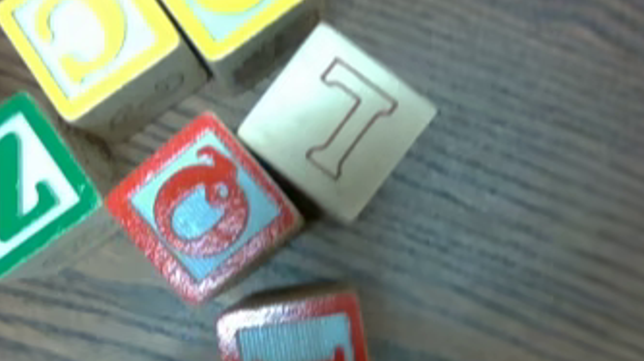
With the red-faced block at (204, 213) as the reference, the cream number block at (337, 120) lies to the right in the picture.
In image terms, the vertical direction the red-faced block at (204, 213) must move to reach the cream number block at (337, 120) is up.
